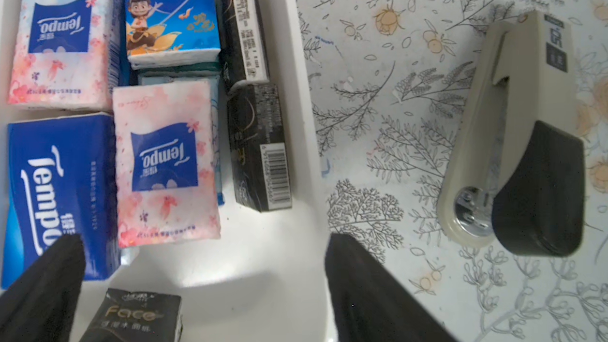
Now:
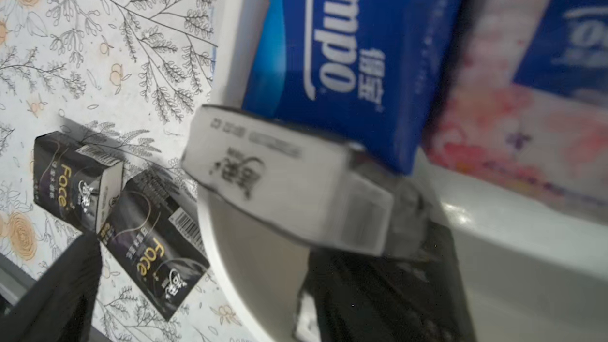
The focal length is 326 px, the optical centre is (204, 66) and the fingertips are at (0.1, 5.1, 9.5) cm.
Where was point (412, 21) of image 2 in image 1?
[82, 192]
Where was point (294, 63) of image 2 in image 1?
[27, 237]
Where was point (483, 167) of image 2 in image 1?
[138, 237]
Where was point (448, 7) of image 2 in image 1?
[97, 179]
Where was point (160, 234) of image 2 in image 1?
out of view
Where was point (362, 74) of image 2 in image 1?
[64, 230]
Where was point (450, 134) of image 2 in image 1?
[121, 228]
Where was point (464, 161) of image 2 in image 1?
[130, 239]
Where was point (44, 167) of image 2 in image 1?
out of view
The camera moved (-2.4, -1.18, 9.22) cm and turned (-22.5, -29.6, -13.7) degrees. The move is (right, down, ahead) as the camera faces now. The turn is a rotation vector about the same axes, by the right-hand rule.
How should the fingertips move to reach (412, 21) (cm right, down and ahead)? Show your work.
Match in image 1: (82, 192)
Lens distortion: small
Corrected for the turn = (82, 192) rotated by (22.5, 29.6, 13.7) degrees = (250, 44)
Parallax in x = 250 - 412 = -162 px
Pixels from centre = 250 - 204 = 46 px
Depth = (focal length * move right - pixels from centre * move ahead) / parallax = (326 * (-2.4) - 46 * 9.22) / (-162) = (-782.4 - 424.12) / (-162) = -1206.52 / (-162) = 7.4 cm
Right of the camera = (x - centre x) * depth / focal length = (412 - 204) * 7.4 / 326 = 4.7 cm
Down from the camera = (y - centre y) * depth / focal length = (21 - 66) * 7.4 / 326 = -1.0 cm
Offset = (right, down, depth) - fingertips = (4.7, -1.0, 7.4) - (0.1, 5.1, 9.5) = (4.6, -6.1, -2.1) cm
Between the fingers? no
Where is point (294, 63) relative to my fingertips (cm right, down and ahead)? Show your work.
Match in image 1: (27, 237)
Lens distortion: small
Corrected for the turn = (27, 237) rotated by (22.5, 29.6, 13.7) degrees = (204, 65)
Parallax in x = 204 - 294 = -90 px
Pixels from centre = 204 - 204 = 0 px
Depth = (focal length * move right - pixels from centre * move ahead) / parallax = (326 * (-2.4) - 0 * 9.22) / (-90) = (-782.4 - 0) / (-90) = -782.4 / (-90) = 8.7 cm
Right of the camera = (x - centre x) * depth / focal length = (294 - 204) * 8.7 / 326 = 2.4 cm
Down from the camera = (y - centre y) * depth / focal length = (63 - 66) * 8.7 / 326 = -0.1 cm
Offset = (right, down, depth) - fingertips = (2.4, -0.1, 8.7) - (0.1, 5.1, 9.5) = (2.3, -5.2, -0.8) cm
Between the fingers? no
